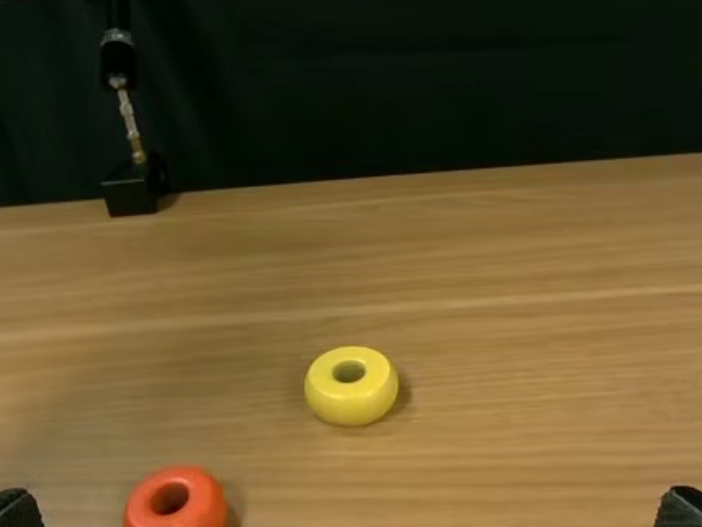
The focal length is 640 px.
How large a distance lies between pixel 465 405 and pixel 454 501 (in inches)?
2.50

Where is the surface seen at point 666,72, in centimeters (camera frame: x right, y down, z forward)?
(32.2, -19.5, 65.7)

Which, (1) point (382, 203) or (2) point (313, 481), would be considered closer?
(2) point (313, 481)

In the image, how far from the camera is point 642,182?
553 mm

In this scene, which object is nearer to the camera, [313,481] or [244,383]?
[313,481]

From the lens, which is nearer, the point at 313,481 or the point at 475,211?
the point at 313,481

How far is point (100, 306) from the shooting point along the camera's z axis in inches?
17.81

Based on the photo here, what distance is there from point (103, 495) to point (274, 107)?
1.595 ft

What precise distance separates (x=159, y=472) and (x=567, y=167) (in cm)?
46.2

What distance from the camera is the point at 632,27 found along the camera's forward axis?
638mm

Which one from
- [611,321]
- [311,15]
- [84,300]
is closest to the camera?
[611,321]

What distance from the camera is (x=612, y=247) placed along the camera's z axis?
0.460 m

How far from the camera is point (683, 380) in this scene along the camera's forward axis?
0.331 m

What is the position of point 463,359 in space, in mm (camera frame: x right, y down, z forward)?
(65, 55, 365)

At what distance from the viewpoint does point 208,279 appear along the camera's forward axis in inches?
18.58

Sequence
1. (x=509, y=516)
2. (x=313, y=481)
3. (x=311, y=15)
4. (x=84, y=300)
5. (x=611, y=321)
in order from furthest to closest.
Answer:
(x=311, y=15) > (x=84, y=300) > (x=611, y=321) > (x=313, y=481) > (x=509, y=516)

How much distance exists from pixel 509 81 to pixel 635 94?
0.132 metres

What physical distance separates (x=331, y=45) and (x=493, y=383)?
441 millimetres

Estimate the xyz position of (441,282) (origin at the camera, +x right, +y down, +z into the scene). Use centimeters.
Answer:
(6.2, 1.3, 44.0)

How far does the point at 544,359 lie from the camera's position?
0.358m

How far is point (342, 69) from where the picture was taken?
2.207 ft

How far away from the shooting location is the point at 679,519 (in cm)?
8.5

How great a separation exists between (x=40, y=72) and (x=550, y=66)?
1.752ft
